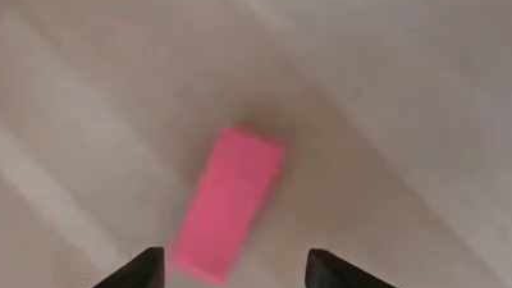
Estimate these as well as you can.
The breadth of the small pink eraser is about 2 cm.
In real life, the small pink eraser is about 5 cm long.
